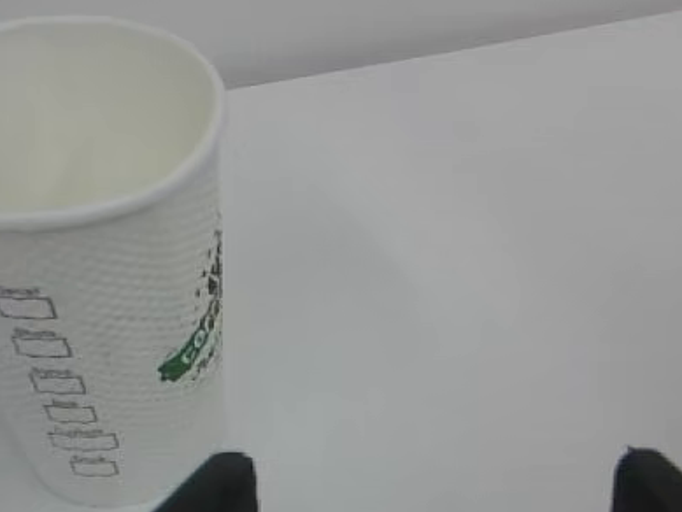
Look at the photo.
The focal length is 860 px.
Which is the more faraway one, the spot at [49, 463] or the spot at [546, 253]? The farther one is the spot at [546, 253].
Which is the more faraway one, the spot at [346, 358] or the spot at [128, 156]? The farther one is the spot at [346, 358].
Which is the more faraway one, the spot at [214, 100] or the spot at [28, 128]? The farther one is the spot at [28, 128].
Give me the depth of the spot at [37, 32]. That's 0.241 meters.
